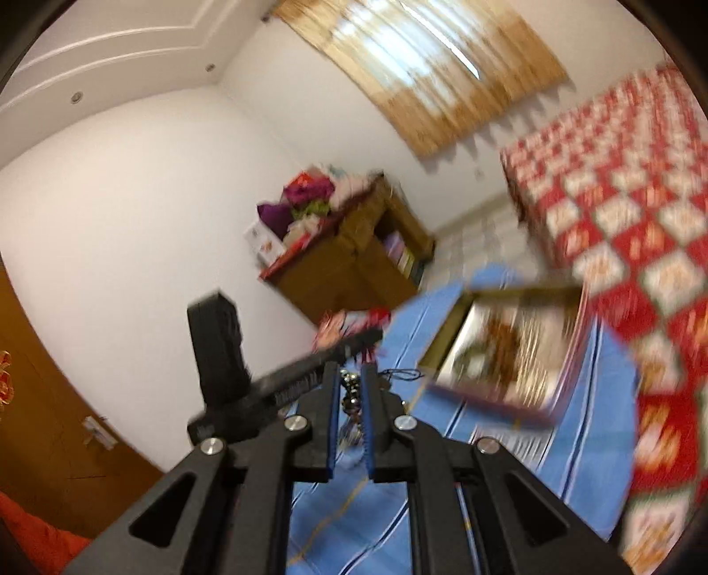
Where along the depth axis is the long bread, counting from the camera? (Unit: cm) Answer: no long bread visible
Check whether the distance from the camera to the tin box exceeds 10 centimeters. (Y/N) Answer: Y
